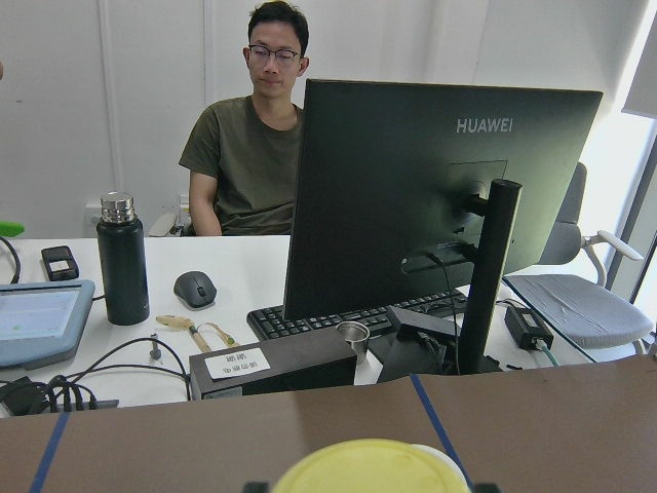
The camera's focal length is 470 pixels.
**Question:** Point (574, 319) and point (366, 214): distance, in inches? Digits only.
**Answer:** 50.0

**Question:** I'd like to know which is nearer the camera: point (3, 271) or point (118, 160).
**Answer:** point (3, 271)

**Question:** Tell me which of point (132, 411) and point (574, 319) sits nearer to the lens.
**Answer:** point (132, 411)

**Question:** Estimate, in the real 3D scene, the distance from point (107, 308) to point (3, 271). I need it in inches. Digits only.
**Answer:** 12.2

